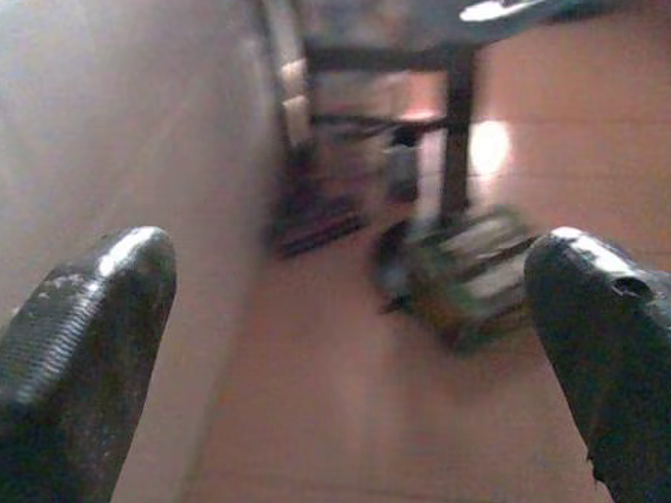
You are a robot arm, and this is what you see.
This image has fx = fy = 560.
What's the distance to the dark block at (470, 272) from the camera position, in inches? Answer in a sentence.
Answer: Seen from the camera, the dark block at (470, 272) lies at a depth of 35.8 in.
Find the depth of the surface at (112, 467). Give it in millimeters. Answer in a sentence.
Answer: The range from the camera to the surface at (112, 467) is 76 mm.
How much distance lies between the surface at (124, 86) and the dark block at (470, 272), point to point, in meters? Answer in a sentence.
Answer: The vector from the surface at (124, 86) to the dark block at (470, 272) has a length of 0.586 m.
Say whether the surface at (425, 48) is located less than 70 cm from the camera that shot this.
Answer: Nope.
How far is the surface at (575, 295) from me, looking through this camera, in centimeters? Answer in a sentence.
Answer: The depth of the surface at (575, 295) is 8.6 cm.
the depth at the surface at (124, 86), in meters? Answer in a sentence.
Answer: From the lens, the surface at (124, 86) is about 0.580 m away.
